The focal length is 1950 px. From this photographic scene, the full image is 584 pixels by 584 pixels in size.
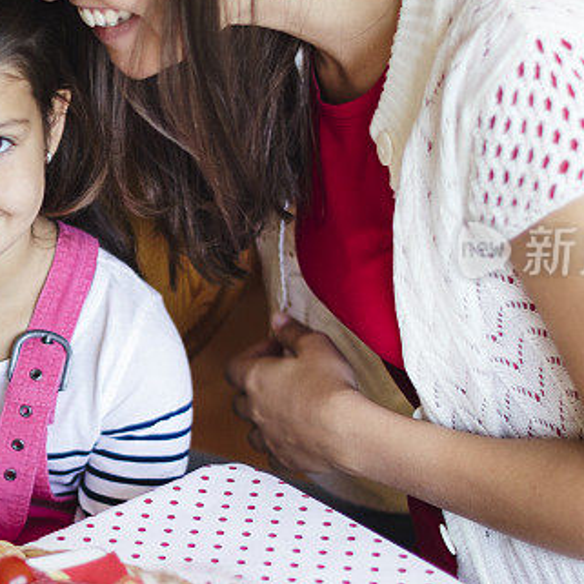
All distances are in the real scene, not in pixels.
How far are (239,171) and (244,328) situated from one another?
1036 millimetres

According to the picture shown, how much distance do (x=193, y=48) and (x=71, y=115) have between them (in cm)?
21

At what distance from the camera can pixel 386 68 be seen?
1.39m

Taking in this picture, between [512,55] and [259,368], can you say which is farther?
[259,368]

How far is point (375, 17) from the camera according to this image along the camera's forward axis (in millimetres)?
1391

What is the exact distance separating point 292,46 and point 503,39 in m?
0.26

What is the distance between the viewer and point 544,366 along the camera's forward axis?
51.9 inches

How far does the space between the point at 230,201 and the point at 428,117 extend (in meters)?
0.22

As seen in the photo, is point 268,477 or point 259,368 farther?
point 259,368

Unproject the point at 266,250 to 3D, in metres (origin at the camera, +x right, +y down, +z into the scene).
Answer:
(-0.02, -0.03, 1.58)

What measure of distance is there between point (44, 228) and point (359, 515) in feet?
1.15

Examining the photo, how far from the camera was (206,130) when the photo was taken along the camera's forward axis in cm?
140

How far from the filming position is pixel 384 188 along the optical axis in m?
1.43

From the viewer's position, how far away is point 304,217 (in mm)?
1515

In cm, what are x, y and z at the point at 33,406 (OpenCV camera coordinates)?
(-19, 8, 141)

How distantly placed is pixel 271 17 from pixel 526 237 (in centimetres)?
26

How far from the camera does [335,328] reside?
1.54 metres

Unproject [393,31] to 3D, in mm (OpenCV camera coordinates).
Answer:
(72, -184, 1387)

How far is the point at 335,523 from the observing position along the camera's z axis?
3.93ft

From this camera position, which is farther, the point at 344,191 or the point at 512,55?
the point at 344,191

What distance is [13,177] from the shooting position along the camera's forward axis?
53.6 inches
